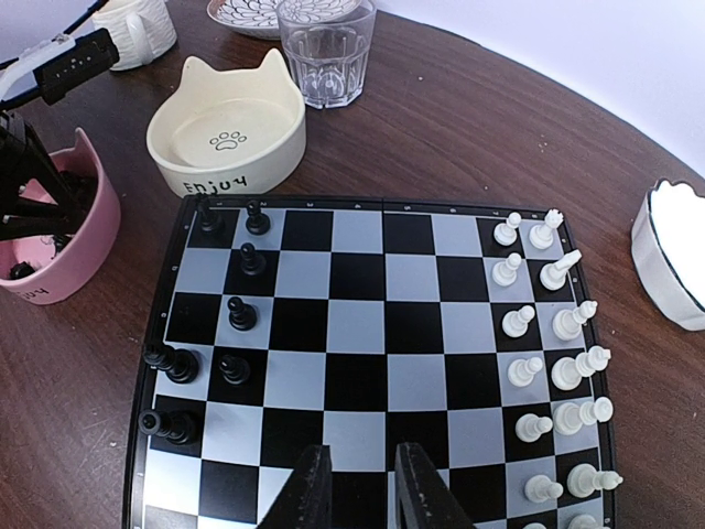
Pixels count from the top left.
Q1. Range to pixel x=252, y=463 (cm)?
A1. 16.5

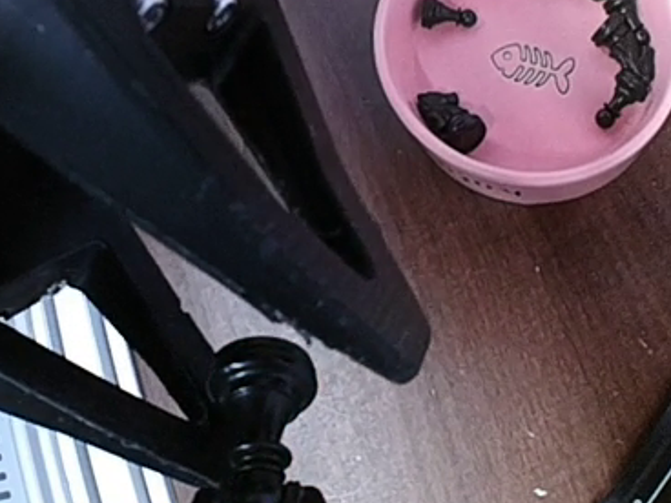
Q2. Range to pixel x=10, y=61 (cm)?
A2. 6.1

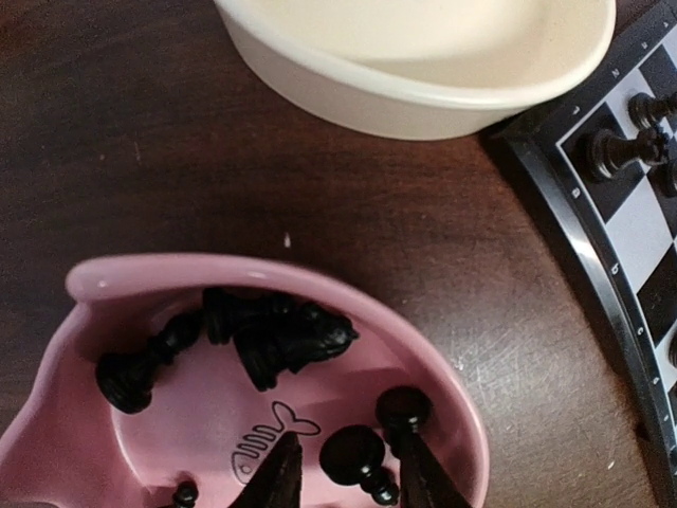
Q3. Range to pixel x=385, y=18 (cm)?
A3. 9.1

